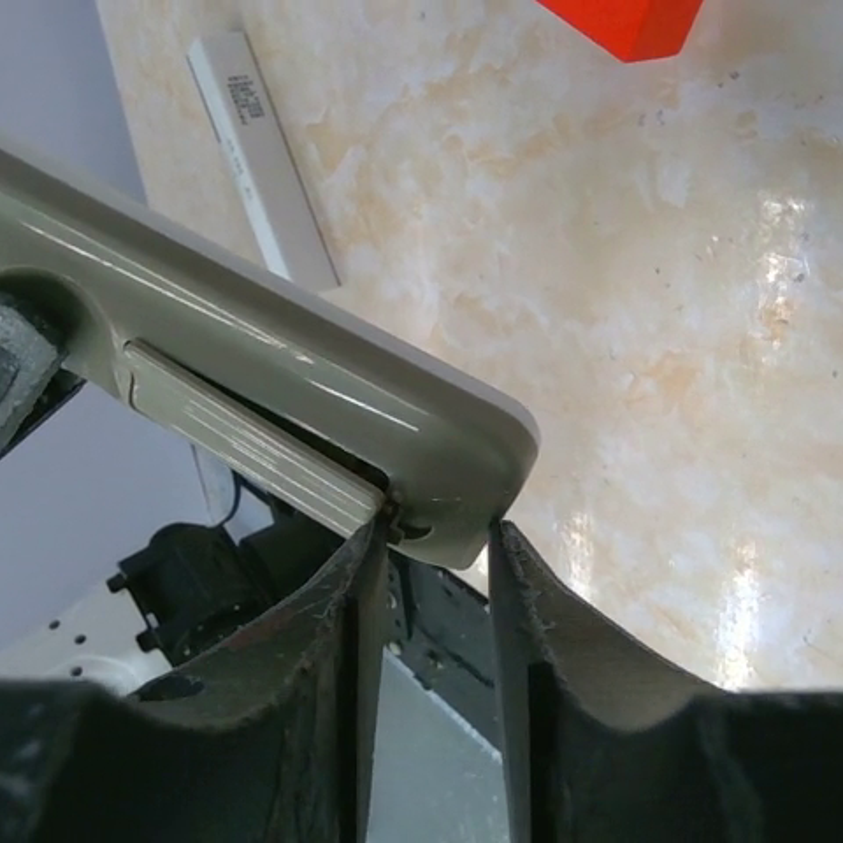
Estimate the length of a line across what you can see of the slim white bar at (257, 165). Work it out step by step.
True size ≈ 3.4 cm
Edge pixels: (233, 175), (291, 153)
Size in pixels = √((291 - 233)² + (175 - 153)²) = 62 px
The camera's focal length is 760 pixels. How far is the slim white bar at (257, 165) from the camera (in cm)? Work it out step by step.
Distance from the camera = focal length · true size / size in pixels = 760 · 3.4 / 62 = 41.7 cm
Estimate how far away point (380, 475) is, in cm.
14.0
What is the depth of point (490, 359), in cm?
35.5
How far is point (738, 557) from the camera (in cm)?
28.0
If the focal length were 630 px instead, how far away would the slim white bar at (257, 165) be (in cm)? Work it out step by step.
Distance from the camera = focal length · true size / size in pixels = 630 · 3.4 / 62 = 34.5 cm
